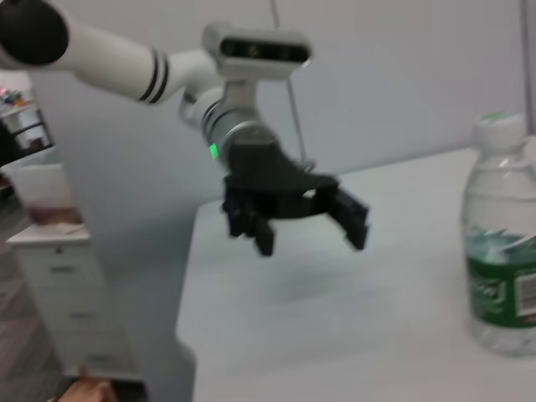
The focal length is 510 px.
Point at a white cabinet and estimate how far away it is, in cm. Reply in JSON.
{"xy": [68, 293], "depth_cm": 162.4}
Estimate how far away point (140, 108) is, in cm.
80.7
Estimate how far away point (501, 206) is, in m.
0.340
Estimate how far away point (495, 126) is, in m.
0.329
